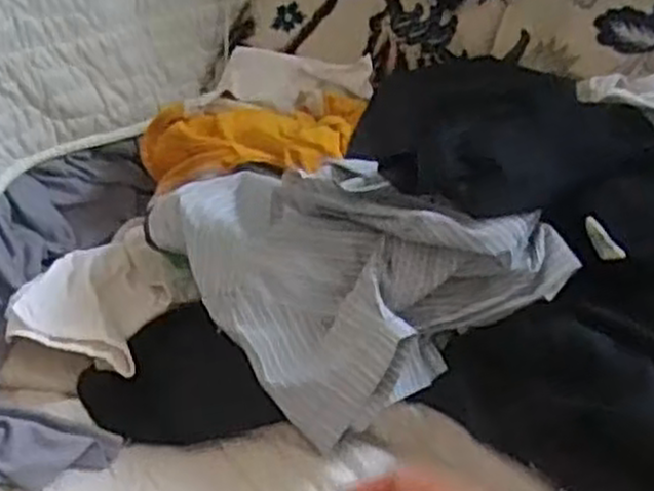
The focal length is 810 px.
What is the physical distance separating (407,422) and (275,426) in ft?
0.321

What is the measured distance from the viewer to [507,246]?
0.579 meters

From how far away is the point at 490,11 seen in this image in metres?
0.847

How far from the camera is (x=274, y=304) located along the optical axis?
1.919 ft

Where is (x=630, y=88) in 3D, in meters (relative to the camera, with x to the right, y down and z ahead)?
(0.269, -0.139, 0.721)

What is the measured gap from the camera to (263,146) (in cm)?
72.0

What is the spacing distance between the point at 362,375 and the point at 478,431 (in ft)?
0.328

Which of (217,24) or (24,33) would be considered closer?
(24,33)

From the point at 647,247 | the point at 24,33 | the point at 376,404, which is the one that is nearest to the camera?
the point at 376,404

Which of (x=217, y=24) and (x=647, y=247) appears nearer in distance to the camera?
(x=647, y=247)

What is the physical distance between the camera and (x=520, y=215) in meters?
0.598

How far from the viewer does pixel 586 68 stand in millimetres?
777

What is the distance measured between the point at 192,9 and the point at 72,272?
0.327 metres

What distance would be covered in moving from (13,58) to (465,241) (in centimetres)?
42.7

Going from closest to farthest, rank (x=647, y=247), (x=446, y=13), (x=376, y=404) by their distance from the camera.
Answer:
(x=376, y=404) → (x=647, y=247) → (x=446, y=13)

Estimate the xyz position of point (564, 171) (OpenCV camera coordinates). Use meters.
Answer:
(0.184, -0.058, 0.630)

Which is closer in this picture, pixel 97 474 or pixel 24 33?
pixel 97 474

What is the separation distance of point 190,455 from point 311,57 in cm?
47.0

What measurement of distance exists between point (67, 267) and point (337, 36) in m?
0.390

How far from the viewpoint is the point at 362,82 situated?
0.844 meters

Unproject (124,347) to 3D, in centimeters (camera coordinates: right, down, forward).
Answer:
(-15.5, 7.8, 61.7)

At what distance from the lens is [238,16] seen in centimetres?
89.1

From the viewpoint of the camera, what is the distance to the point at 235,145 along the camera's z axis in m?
0.730
